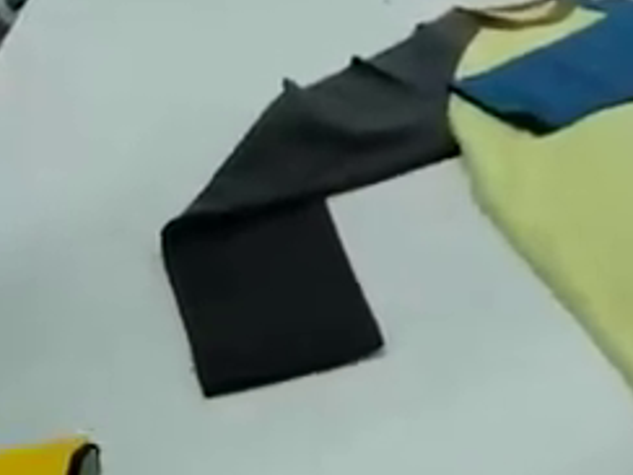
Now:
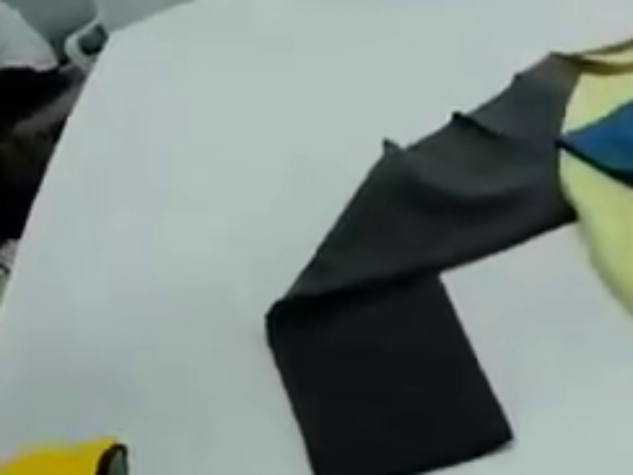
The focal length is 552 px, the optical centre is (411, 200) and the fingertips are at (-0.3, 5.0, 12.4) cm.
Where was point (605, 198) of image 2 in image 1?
[490, 137]
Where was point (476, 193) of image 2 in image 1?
[366, 129]
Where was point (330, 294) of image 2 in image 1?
[223, 215]
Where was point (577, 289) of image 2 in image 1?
[458, 219]
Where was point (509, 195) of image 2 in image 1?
[398, 132]
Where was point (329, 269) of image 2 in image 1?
[223, 192]
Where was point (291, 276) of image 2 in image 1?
[189, 198]
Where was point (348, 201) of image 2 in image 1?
[247, 132]
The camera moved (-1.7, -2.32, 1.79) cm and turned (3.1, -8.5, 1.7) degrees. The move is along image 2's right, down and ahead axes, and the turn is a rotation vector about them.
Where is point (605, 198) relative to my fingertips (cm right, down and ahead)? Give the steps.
Match in image 1: (490, 137)
Lens distortion: small
Without the rotation = (490, 137) rotated by (-3.1, 8.5, -1.7) degrees = (574, 162)
Disparity in y = 162 - 198 = -36 px
Pixels from centre = 162 - 200 = -38 px
Depth = (focal length * move down - pixels from centre * move ahead) / disparity = (552 * (-2.32) - (-38) * 1.79) / (-36) = (-1280.64 - (-68.02)) / (-36) = -1212.62 / (-36) = 33.7 cm
Right of the camera ~ 12.3 cm
Down from the camera ~ -0.1 cm
From the fingertips = (right, down, depth) - fingertips = (12.3, -0.1, 33.7) - (-0.3, 5.0, 12.4) = (12.6, -5.1, 21.3) cm
Between the fingers? no
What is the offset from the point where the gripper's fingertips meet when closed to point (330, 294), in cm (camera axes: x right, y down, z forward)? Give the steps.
Match in image 1: (223, 215)
Lens distortion: small
Without the rotation = (223, 215) rotated by (-3.1, 8.5, -1.7) degrees = (311, 248)
Disparity in y = 248 - 294 = -46 px
Pixels from centre = 248 - 200 = 48 px
Depth = (focal length * move down - pixels from centre * move ahead) / disparity = (552 * (-2.32) - 48 * 1.79) / (-46) = (-1280.64 - 85.92) / (-46) = -1366.56 / (-46) = 29.7 cm
Right of the camera ~ -4.5 cm
Down from the camera ~ 5.2 cm
From the fingertips = (right, down, depth) - fingertips = (-4.5, 5.2, 29.7) - (-0.3, 5.0, 12.4) = (-4.2, 0.2, 17.3) cm
Between the fingers? no
